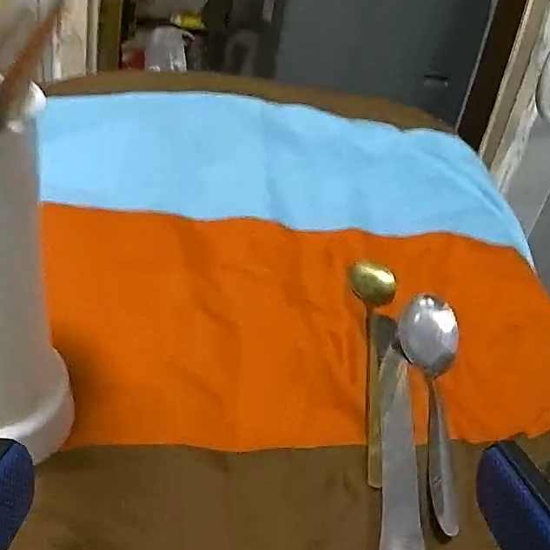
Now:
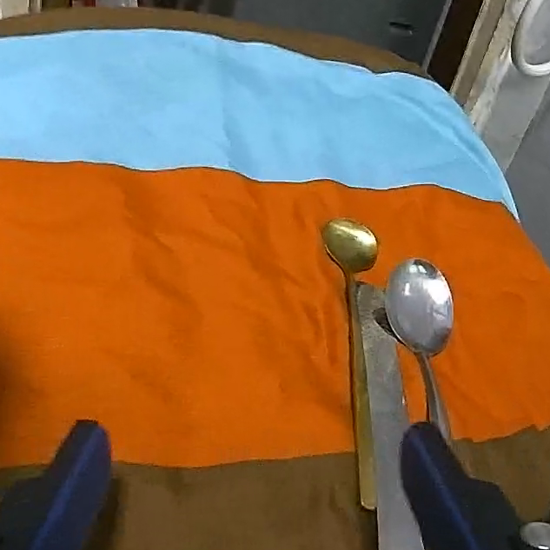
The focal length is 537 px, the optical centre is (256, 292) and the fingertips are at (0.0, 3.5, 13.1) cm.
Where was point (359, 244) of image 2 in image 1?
[380, 282]
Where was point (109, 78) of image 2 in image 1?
[166, 137]
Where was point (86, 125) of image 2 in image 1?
[150, 179]
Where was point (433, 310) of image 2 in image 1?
[439, 337]
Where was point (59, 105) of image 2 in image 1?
[126, 161]
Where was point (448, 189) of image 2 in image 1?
[462, 235]
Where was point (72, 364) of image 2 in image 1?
[138, 370]
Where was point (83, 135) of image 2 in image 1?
[148, 188]
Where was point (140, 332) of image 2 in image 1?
[193, 348]
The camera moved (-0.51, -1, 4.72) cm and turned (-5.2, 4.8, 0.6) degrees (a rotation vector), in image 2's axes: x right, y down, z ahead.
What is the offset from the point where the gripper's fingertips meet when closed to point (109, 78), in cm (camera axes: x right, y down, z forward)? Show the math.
In image 1: (166, 137)
Lens distortion: too large to triangulate
Depth ≈ 29.3 cm
Right of the camera ≈ -8.8 cm
Down from the camera ≈ -12.7 cm
Offset = (right, down, depth) - fingertips = (-8.8, -12.7, 29.3) - (0.0, 3.5, 13.1) = (-8.8, -16.2, 16.2) cm
If I closed now, would that point be between the fingertips? no
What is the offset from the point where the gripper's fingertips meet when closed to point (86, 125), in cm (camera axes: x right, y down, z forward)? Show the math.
In image 1: (150, 179)
Lens distortion: too large to triangulate
Depth ≈ 26.3 cm
Right of the camera ≈ -9.0 cm
Down from the camera ≈ -8.8 cm
Offset = (right, down, depth) - fingertips = (-9.0, -8.8, 26.3) - (0.0, 3.5, 13.1) = (-9.0, -12.3, 13.2) cm
If I closed now, would that point be between the fingertips? no
